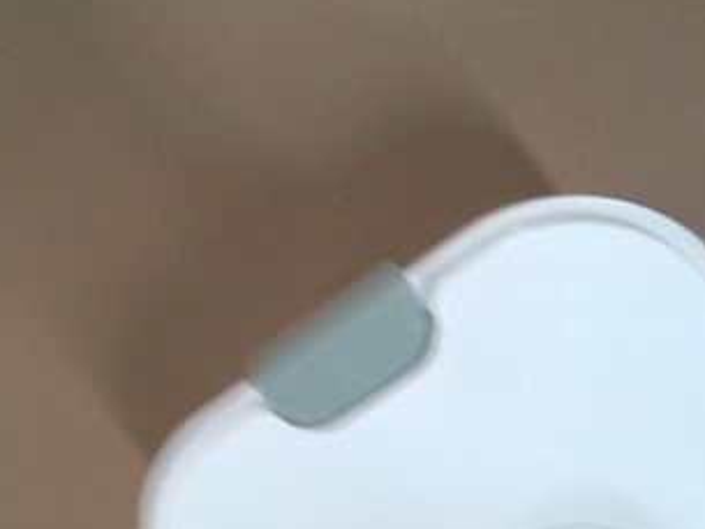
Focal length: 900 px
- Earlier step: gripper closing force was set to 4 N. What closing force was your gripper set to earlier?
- 4 N
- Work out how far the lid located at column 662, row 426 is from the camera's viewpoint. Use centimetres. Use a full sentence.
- The depth of the lid located at column 662, row 426 is 29.9 centimetres.
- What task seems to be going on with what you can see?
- I can't tell for sure, but it may involve handling the white item with the grey-green clip.
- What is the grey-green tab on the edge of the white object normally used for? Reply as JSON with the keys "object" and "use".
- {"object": "grey-green tab", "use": "likely a clip for fastening and releasing the lid"}
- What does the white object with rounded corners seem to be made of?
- It seems to be made of smooth, hard plastic.
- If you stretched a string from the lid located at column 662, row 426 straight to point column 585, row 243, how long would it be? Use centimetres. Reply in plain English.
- Straight-line distance, the lid located at column 662, row 426 to point column 585, row 243: 6.7 centimetres.
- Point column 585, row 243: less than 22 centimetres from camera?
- no
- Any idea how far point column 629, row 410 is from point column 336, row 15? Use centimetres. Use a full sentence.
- The segment joining point column 629, row 410 and point column 336, row 15 has a length of 25.1 centimetres.
